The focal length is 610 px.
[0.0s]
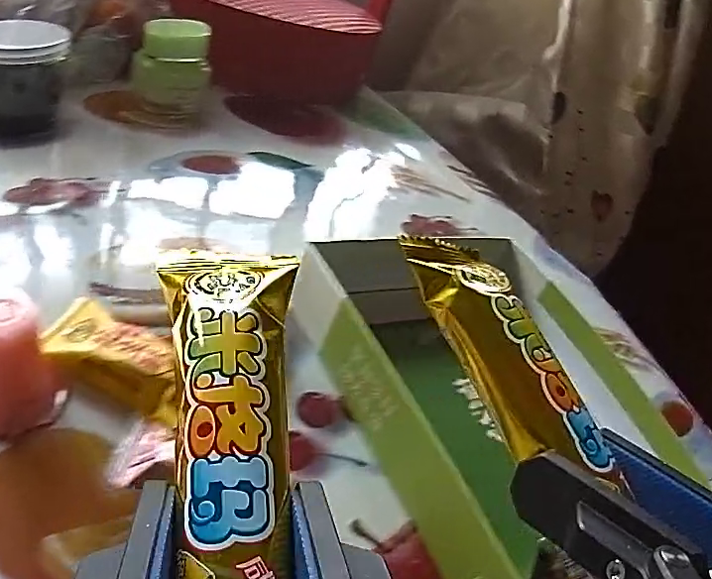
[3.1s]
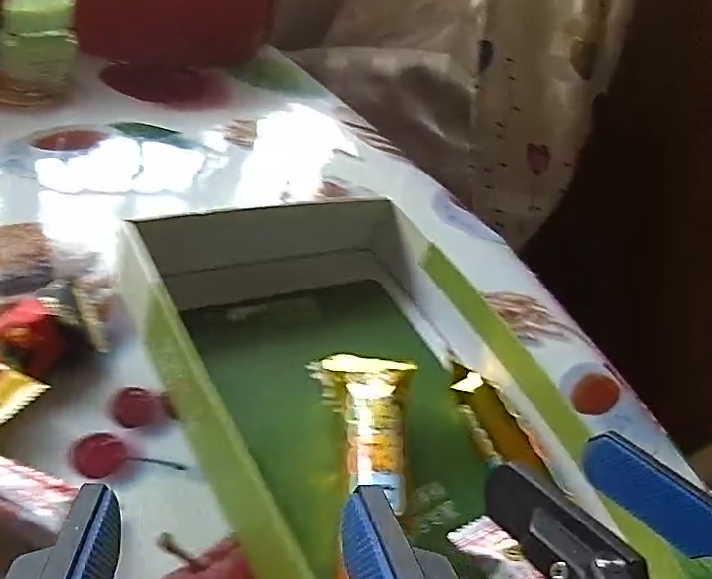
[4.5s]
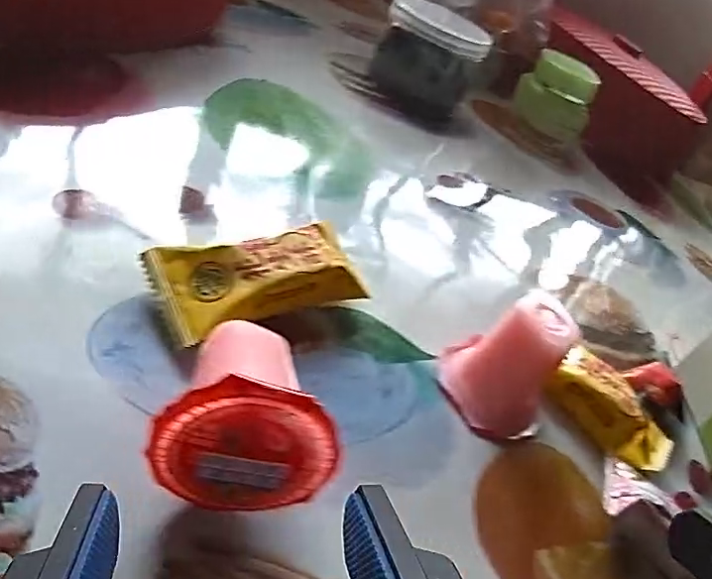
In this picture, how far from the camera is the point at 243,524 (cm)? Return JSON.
{"value_cm": 15.5}
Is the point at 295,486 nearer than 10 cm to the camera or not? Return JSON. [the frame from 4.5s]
{"value": false}
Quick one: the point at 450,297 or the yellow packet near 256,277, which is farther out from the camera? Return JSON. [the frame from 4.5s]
{"value": "point at 450,297"}
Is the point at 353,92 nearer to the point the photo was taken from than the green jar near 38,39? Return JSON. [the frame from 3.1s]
{"value": false}
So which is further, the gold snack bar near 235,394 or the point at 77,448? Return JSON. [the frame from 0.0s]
{"value": "point at 77,448"}
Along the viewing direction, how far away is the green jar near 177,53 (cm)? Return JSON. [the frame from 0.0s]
{"value_cm": 40.1}
